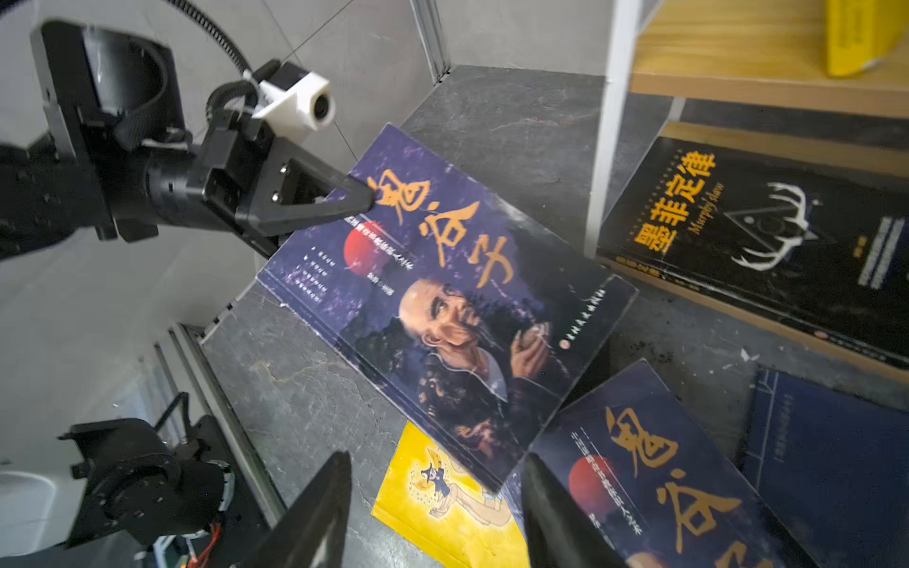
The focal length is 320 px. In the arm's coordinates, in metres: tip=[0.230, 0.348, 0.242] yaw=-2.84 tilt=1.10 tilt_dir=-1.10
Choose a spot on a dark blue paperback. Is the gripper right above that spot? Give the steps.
Dark blue paperback: at (471, 314)
Going straight down, the gripper lands at: (499, 493)
Offset right in the picture ≈ 0.000 m
Offset up in the picture ≈ 0.094 m
Picture right, in the arm's axes = (cos(yaw), sin(yaw)) = (cos(-2.84), sin(-2.84)) = (-0.955, -0.297)
Picture up, in the arm's axes = (-sin(yaw), cos(yaw)) = (0.297, -0.955)
Move = offset right × picture right + offset up × picture up = 0.000 × (-0.955, -0.297) + 0.094 × (0.297, -0.955) = (0.028, -0.090) m
Target = tip + move = (0.230, 0.348) + (0.028, -0.090) = (0.258, 0.258) m
Distance to move = √(0.028² + (-0.090)²) = 0.094 m
Lined up (within 0.02 m)? 0.094 ≥ 0.02, so no
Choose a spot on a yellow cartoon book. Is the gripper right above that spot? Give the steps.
Yellow cartoon book: at (433, 503)
Going straight down, the gripper lands at: (499, 493)
Offset right in the picture ≈ -0.071 m
Offset up in the picture ≈ -0.001 m
Picture right, in the arm's axes = (cos(yaw), sin(yaw)) = (cos(-2.84), sin(-2.84)) = (-0.955, -0.297)
Picture up, in the arm's axes = (-sin(yaw), cos(yaw)) = (0.297, -0.955)
Move = offset right × picture right + offset up × picture up = -0.071 × (-0.955, -0.297) + (-0.001) × (0.297, -0.955) = (0.068, 0.022) m
Target = tip + move = (0.230, 0.348) + (0.068, 0.022) = (0.298, 0.370) m
Distance to move = √(0.068² + 0.022²) = 0.071 m
Lined up (within 0.02 m)? 0.071 ≥ 0.02, so no
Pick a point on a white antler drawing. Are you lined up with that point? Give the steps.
White antler drawing: at (790, 241)
Going straight down, the gripper lands at: (499, 493)
Offset right in the picture ≈ 0.248 m
Offset up in the picture ≈ 0.156 m
Picture right, in the arm's axes = (cos(yaw), sin(yaw)) = (cos(-2.84), sin(-2.84)) = (-0.955, -0.297)
Picture up, in the arm's axes = (-sin(yaw), cos(yaw)) = (0.297, -0.955)
Move = offset right × picture right + offset up × picture up = 0.248 × (-0.955, -0.297) + 0.156 × (0.297, -0.955) = (-0.191, -0.223) m
Target = tip + move = (0.230, 0.348) + (-0.191, -0.223) = (0.039, 0.125) m
Distance to move = √((-0.191)² + (-0.223)²) = 0.294 m
Lined up (within 0.02 m)? 0.294 ≥ 0.02, so no
